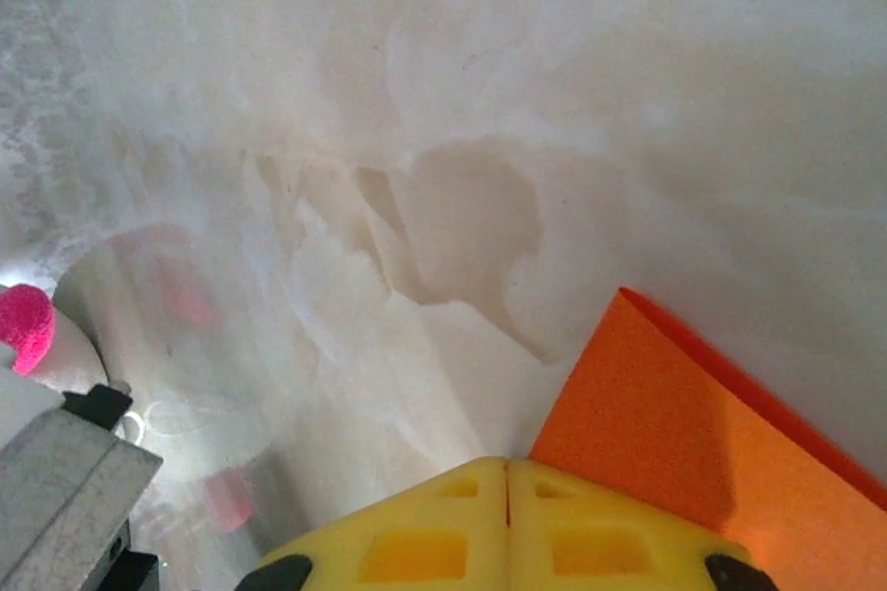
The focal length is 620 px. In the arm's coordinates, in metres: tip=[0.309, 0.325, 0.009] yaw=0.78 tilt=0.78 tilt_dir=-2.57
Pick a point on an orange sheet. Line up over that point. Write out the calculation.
Orange sheet: at (658, 422)
Where the gripper would land: (514, 485)
Offset right in the image ≈ 0.024 m
Offset up in the image ≈ 0.023 m
Image right, in the arm's axes = (cos(yaw), sin(yaw)) = (cos(0.78), sin(0.78)) = (0.711, 0.703)
Image up, in the arm's axes = (-sin(yaw), cos(yaw)) = (-0.703, 0.711)
Move = offset right × image right + offset up × image up = 0.024 × (0.711, 0.703) + 0.023 × (-0.703, 0.711) = (0.001, 0.033) m
Goal = tip + move = (0.309, 0.325) + (0.001, 0.033) = (0.310, 0.358) m
Distance to move = √(0.001² + 0.033²) = 0.033 m
Lined up before moving (within 0.02 m)? 0.033 ≥ 0.02, so no
